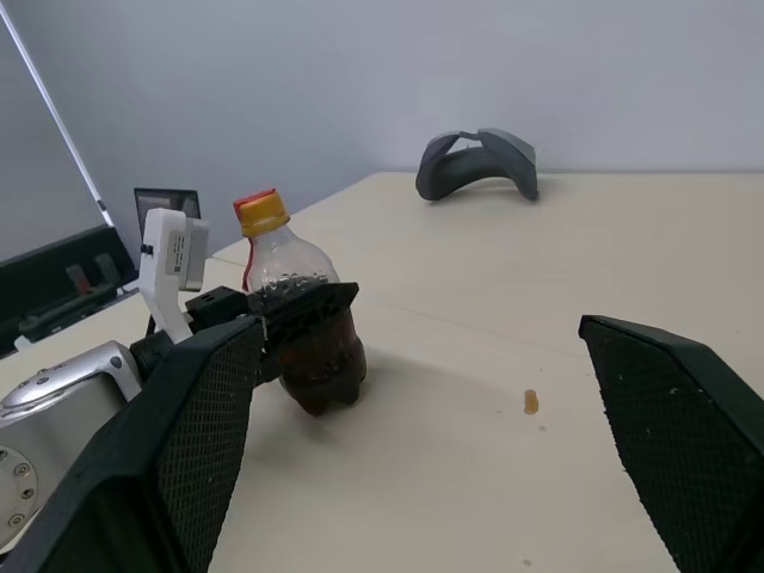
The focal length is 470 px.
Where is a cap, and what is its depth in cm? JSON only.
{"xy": [260, 211], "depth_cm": 27.7}
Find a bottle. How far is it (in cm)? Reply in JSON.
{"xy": [325, 363], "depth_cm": 31.2}
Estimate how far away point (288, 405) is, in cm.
35.4
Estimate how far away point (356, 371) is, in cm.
33.1
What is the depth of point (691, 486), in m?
0.068
